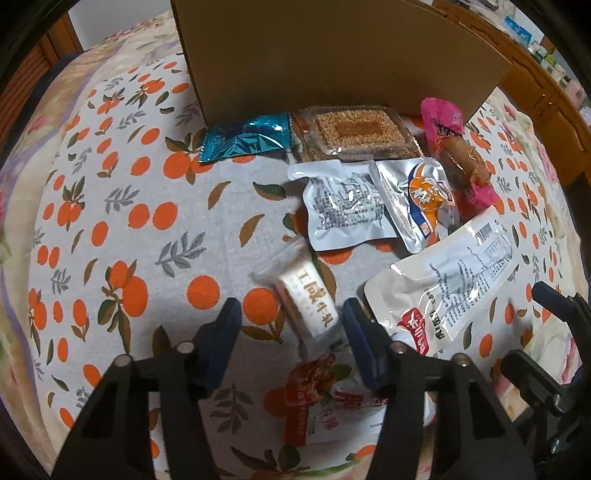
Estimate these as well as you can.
Depth-wise, of the point at x=343, y=328 and the orange-print cloth at x=122, y=207, the nearer is the point at x=343, y=328.
The distance from the camera to the point at x=246, y=256 is 13.7 cm.
The real-world distance between the orange-print cloth at x=122, y=207 and the point at x=399, y=72 is approximately 25.1 cm.
Between the point at x=225, y=364 and the point at x=399, y=72, the one more in the foreground is the point at x=225, y=364.
From the camera's viewpoint, the farther of the point at x=321, y=370 and the point at x=304, y=78 is the point at x=304, y=78.
The camera sees the point at x=389, y=322 at a depth of 12.9 cm.
The point at x=225, y=364 and the point at x=389, y=322 sit about 10.0 cm from each other.
